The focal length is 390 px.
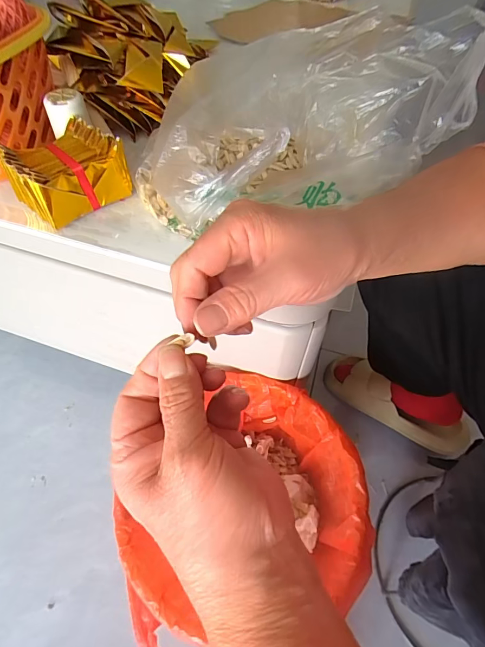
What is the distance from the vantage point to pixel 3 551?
62.6 cm

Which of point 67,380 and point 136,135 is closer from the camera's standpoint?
point 136,135

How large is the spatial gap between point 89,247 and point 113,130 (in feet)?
0.762

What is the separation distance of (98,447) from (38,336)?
23.8cm

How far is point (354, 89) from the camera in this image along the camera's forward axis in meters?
0.410

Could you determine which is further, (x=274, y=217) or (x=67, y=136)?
(x=67, y=136)

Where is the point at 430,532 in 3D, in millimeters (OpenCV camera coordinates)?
(250, 279, 539)

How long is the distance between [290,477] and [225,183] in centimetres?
41.9

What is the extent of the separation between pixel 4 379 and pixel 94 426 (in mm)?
233

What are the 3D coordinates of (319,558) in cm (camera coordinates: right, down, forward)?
(8.9, 27.2, 46.7)

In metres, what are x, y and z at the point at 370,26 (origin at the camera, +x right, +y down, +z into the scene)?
(0.145, -0.336, 0.426)

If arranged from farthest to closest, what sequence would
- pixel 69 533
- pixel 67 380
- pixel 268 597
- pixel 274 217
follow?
1. pixel 67 380
2. pixel 69 533
3. pixel 274 217
4. pixel 268 597

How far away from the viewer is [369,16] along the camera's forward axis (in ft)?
1.366

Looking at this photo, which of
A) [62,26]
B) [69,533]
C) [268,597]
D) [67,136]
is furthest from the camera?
[69,533]

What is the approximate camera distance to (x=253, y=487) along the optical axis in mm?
179

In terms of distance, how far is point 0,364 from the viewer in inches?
32.36

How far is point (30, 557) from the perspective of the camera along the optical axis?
2.054ft

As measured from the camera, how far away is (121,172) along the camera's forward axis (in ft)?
1.462

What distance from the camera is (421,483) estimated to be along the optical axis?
2.223 feet

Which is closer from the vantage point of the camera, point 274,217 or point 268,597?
point 268,597

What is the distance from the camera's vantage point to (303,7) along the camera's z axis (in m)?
0.903

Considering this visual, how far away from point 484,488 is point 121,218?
512 millimetres

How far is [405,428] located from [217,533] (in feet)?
2.121
